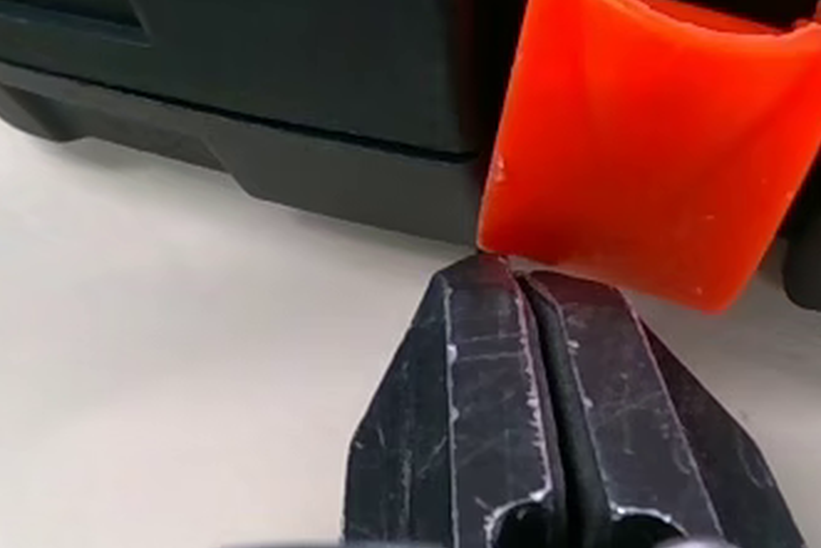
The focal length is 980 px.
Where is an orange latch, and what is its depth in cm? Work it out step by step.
Pixel: (670, 135)
Endpoints: (509, 74), (817, 159)
Size in pixels = sqrt((817 - 509)^2 + (159 - 74)^2) = 320 px
Real size: about 2.6 cm
Depth = focal length * real size / size in pixels = 980 * 2.6 / 320 = 8.0 cm
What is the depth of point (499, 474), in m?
0.06
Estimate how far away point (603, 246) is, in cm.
9.0
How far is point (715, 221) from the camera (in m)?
0.08
